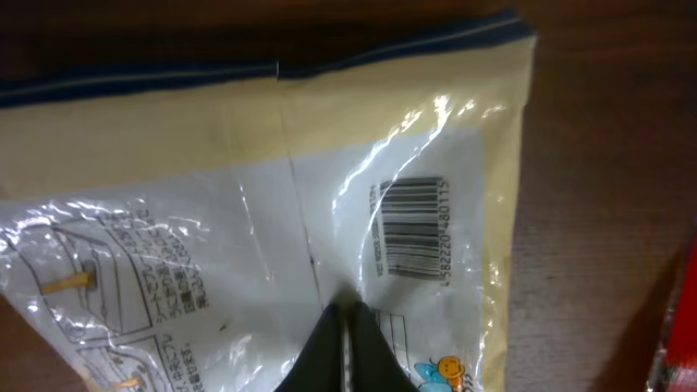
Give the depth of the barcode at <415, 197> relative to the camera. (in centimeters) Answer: About 9.9 centimeters.
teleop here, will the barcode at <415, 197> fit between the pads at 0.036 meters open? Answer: Yep
